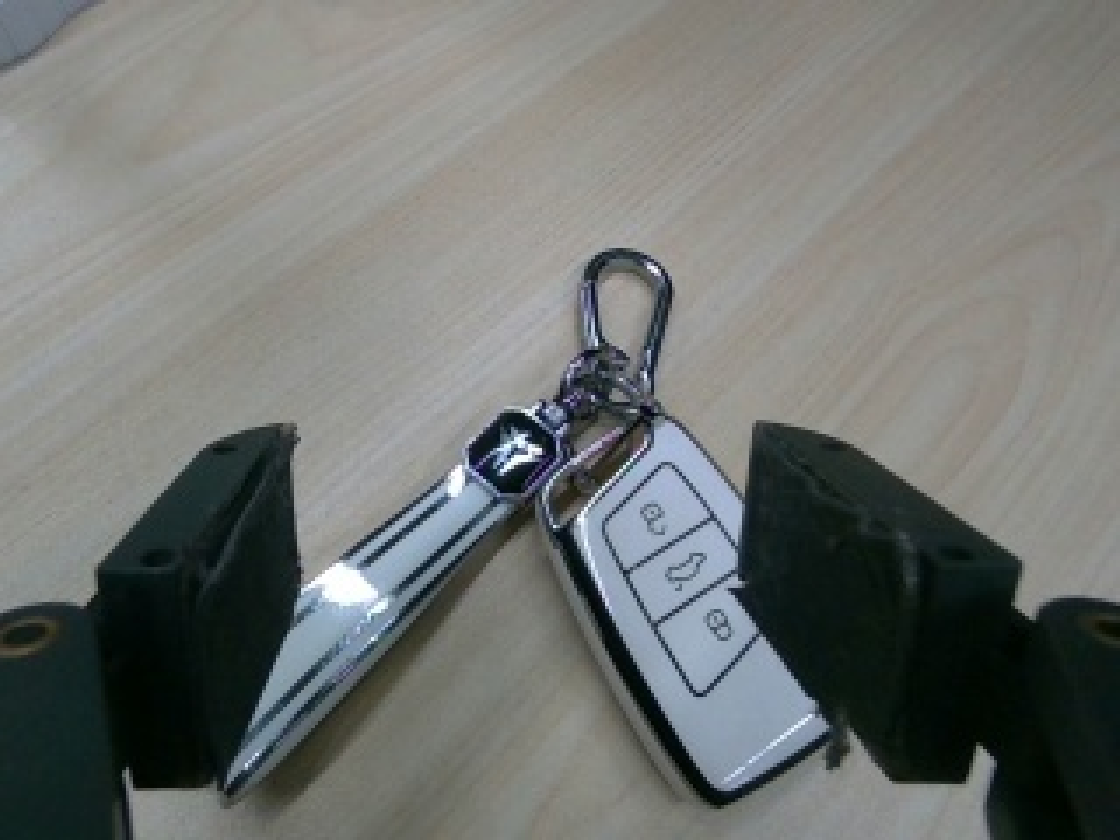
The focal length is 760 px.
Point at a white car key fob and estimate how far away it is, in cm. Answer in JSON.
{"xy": [691, 621], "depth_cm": 13.6}
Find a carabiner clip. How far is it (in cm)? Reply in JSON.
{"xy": [628, 316], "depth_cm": 18.2}
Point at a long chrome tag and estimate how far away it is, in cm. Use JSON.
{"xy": [397, 586], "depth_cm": 13.7}
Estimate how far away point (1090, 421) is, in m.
0.177
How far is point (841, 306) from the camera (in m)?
0.187
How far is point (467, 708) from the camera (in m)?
0.143
